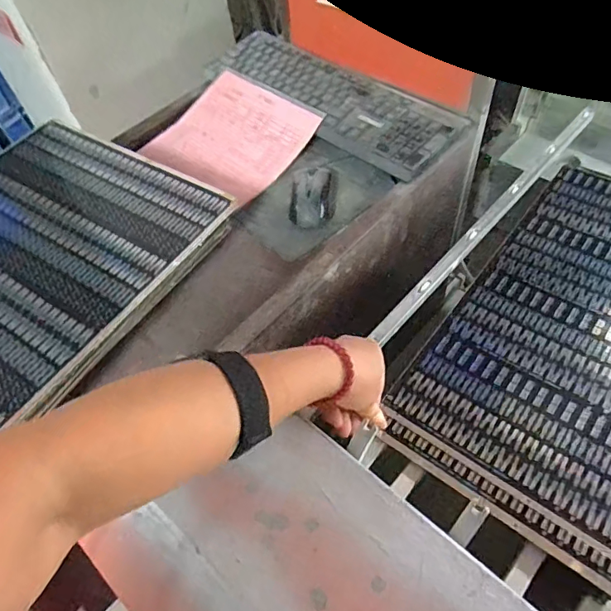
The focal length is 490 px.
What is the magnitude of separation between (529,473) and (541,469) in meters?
0.010

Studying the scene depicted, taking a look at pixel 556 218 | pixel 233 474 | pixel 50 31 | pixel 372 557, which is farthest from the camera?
pixel 50 31

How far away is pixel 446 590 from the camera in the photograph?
0.333 m

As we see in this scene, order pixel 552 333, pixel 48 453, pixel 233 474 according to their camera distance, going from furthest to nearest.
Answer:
pixel 552 333
pixel 233 474
pixel 48 453

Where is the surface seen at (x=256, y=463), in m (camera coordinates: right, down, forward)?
(-0.039, 0.125, 0.392)

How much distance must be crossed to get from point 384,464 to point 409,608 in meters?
0.130

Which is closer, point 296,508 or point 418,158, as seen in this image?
point 296,508

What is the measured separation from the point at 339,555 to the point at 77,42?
1.162 m

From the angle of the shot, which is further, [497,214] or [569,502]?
[497,214]

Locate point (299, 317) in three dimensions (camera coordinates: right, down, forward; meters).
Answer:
(-0.007, 0.014, 0.576)

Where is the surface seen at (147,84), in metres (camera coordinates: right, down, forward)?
(-0.403, -0.564, 1.260)

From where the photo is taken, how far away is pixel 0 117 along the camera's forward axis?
1.398 metres

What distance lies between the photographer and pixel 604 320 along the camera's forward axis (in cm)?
50.4

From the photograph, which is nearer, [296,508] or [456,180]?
[296,508]

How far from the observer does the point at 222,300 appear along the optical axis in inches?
22.97

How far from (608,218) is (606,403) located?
0.259 m

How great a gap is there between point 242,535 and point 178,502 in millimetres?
58

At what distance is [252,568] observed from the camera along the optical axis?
354 millimetres

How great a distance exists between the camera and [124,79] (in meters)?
1.202

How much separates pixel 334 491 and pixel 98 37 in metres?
1.145

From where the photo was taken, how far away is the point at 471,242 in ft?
1.969

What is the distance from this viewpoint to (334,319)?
0.650 meters

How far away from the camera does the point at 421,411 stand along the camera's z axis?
0.466m
